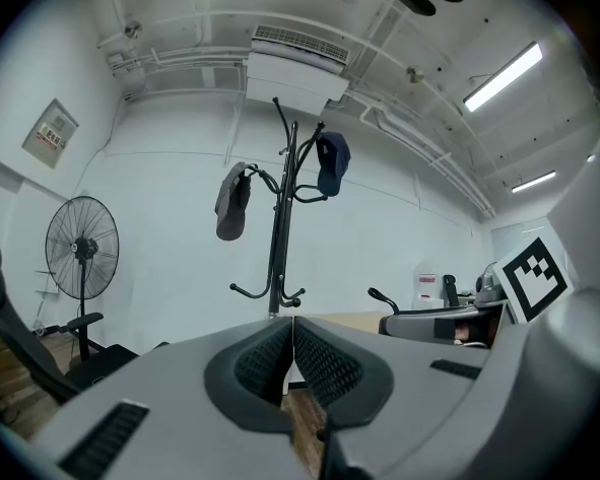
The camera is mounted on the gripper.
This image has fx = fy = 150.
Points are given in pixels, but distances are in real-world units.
The straight-line distance between the point at (192, 269) and the point at (185, 313) is 38 cm.
Relative to the camera, the point at (412, 187) sits at a depth of 213 cm.
Judging by eye, the point at (192, 269) is 110 cm from the camera.
